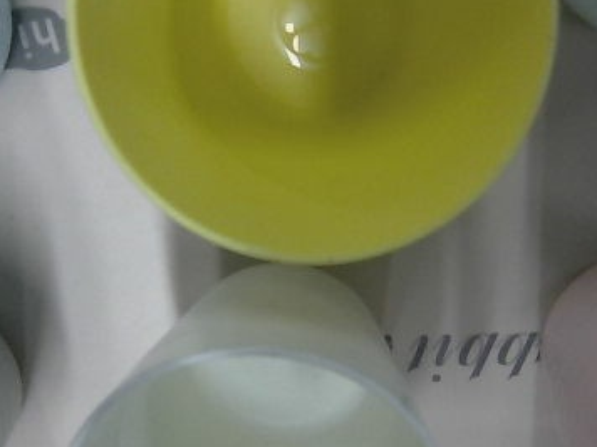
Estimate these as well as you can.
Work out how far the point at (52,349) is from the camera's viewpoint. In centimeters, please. I'd say 22.8 centimeters.
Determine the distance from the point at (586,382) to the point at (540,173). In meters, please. roughly 0.062 meters
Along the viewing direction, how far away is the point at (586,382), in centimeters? 16.9 centimeters from the camera.
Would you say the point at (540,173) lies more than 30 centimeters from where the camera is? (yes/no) no
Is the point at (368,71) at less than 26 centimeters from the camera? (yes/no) yes
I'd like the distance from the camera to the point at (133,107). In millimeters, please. About 136 millimeters.
